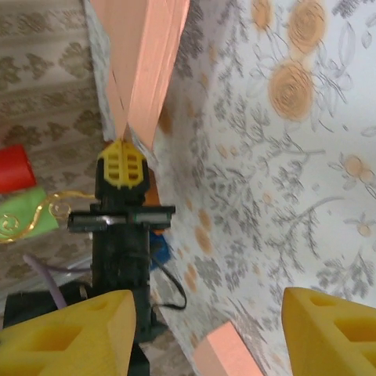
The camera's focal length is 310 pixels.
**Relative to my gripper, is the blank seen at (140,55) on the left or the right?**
left

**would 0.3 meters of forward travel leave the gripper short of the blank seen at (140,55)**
no

